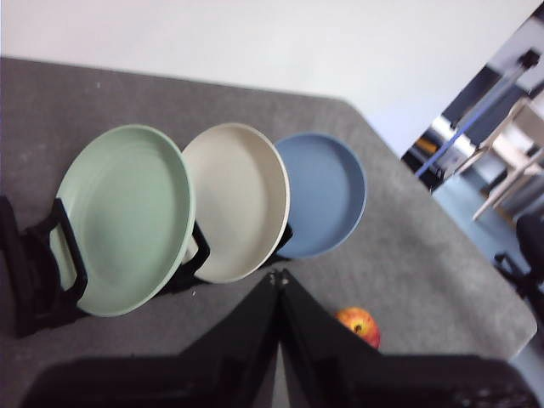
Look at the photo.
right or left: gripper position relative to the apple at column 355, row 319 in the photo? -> left
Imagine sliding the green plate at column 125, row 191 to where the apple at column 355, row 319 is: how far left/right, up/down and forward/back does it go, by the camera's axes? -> right 27.6 centimetres, down 17.0 centimetres, forward 9.2 centimetres
